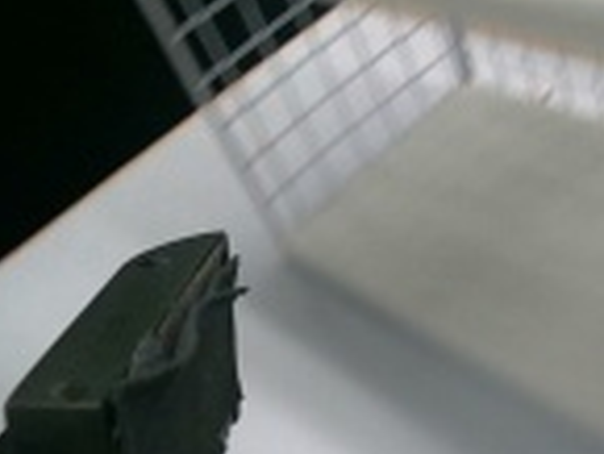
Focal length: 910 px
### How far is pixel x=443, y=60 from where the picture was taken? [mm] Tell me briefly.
Close to 540 mm.

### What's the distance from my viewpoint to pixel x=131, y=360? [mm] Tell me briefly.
It's roughly 76 mm from the lens.

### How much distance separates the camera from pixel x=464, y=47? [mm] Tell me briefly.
Roughly 530 mm.

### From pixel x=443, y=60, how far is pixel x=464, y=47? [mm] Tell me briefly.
The distance is about 16 mm.

